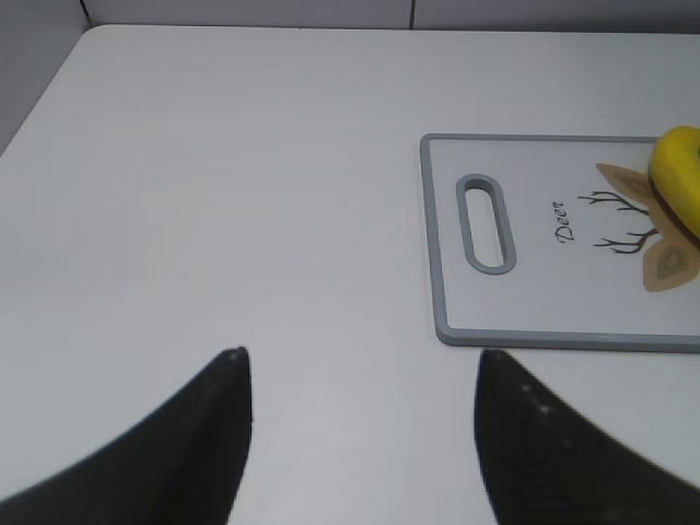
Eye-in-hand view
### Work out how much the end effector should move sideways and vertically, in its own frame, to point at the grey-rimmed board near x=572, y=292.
right 16.0 centimeters; down 10.1 centimeters

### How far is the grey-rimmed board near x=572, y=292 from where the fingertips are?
32.5 centimeters

